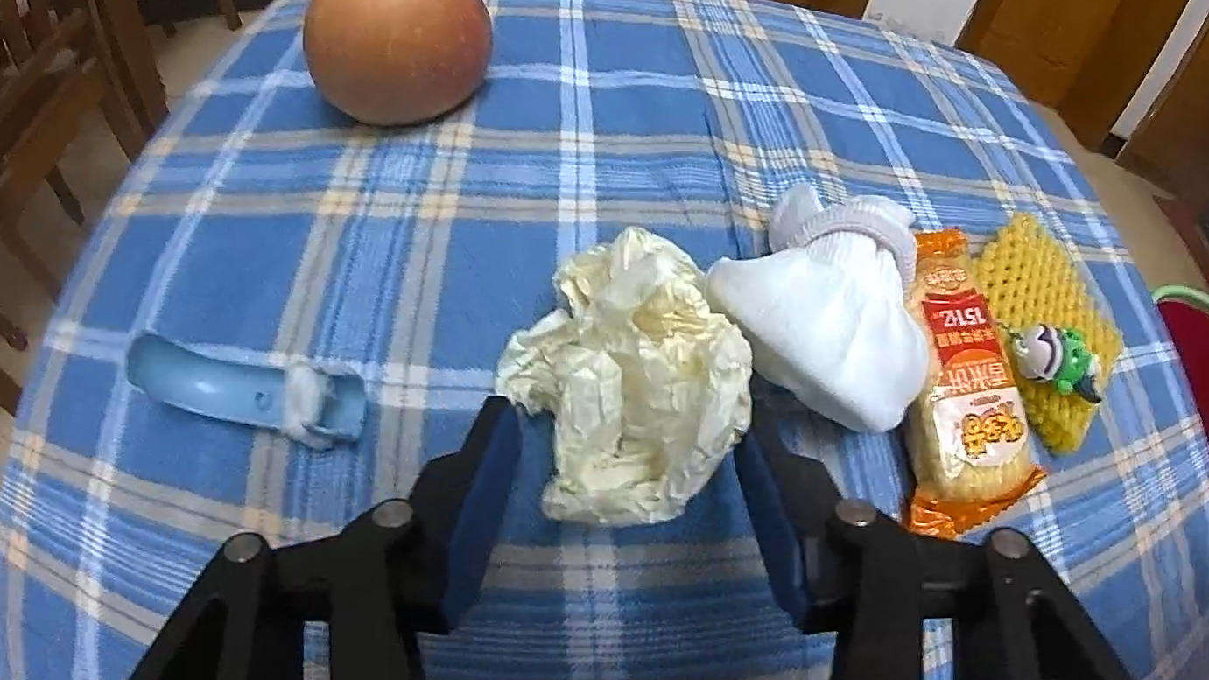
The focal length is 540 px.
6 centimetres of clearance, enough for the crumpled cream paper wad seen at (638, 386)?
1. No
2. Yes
2

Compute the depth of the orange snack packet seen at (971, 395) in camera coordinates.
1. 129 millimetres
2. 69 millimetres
1

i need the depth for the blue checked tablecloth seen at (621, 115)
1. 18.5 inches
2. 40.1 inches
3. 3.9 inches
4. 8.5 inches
4

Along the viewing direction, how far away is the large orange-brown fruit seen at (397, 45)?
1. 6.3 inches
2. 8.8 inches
1

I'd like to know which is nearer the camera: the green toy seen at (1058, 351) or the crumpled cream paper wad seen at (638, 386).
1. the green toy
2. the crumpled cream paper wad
2

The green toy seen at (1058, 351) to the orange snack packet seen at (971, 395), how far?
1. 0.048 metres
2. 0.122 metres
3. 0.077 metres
1

